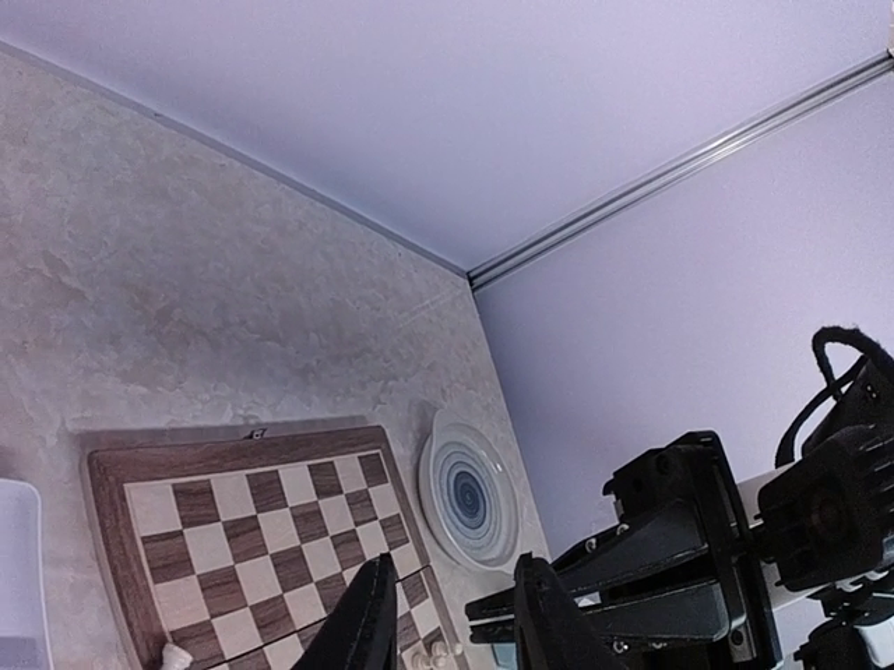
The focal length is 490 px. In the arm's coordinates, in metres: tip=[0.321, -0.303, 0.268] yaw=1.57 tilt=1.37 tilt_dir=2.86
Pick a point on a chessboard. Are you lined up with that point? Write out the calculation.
Chessboard: at (233, 543)
Where the gripper would land if it went straight down: (97, 613)
Error right in the image: about 0.072 m
Error up in the image: about 0.074 m
Image right, in the arm's axes = (cos(yaw), sin(yaw)) = (cos(1.57), sin(1.57)) = (0.001, 1.000)
Image up, in the arm's axes = (-sin(yaw), cos(yaw)) = (-1.000, 0.001)
Move = error right * image right + error up * image up = 0.072 * (0.001, 1.000) + 0.074 * (-1.000, 0.001) = (-0.074, 0.072) m
New position = tip + move = (0.321, -0.303) + (-0.074, 0.072) = (0.247, -0.231) m
Distance to move = sqrt((-0.074)^2 + 0.072^2) = 0.103 m
Lined up (within 0.02 m)? 0.103 >= 0.02, so no
